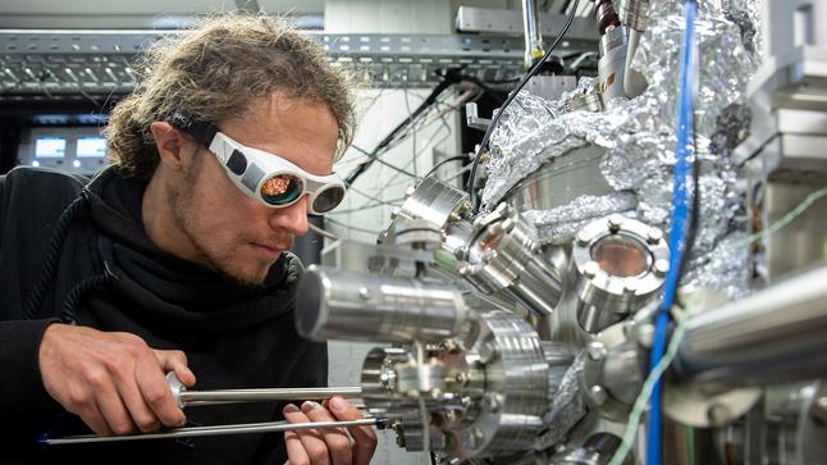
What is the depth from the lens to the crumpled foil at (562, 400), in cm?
62.2
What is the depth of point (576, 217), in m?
0.694
